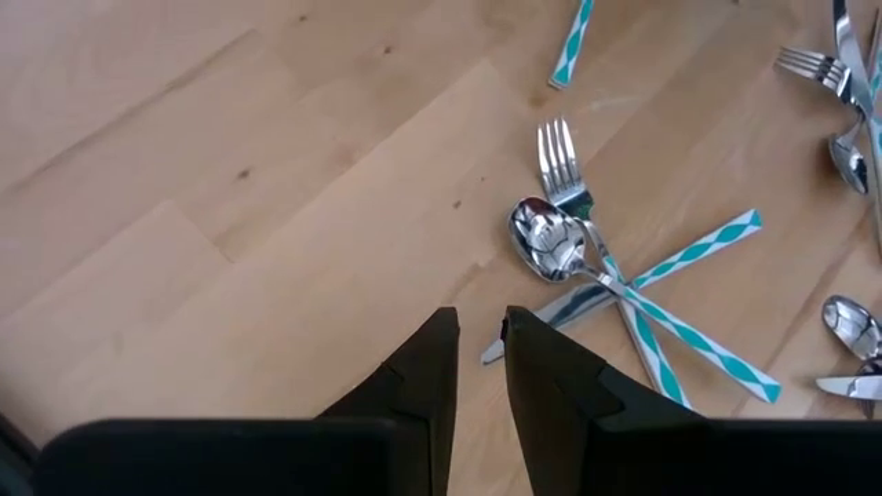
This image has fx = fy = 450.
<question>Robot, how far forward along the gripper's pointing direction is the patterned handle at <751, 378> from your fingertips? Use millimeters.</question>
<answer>~130 mm.</answer>
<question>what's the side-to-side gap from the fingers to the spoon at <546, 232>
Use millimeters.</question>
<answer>Right: 47 mm.</answer>
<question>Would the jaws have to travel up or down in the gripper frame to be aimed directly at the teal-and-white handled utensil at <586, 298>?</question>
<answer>Down.</answer>
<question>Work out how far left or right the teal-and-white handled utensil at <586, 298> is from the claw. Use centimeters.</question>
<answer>Right: 7 cm.</answer>
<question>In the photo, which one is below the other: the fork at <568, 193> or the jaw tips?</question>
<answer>The jaw tips.</answer>
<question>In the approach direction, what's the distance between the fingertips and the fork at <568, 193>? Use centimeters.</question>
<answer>~18 cm.</answer>
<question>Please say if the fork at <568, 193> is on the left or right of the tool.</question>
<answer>Right.</answer>
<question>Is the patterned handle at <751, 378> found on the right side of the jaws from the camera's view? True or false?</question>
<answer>True.</answer>
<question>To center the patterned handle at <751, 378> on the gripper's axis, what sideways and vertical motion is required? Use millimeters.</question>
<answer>Right: 176 mm, down: 108 mm.</answer>
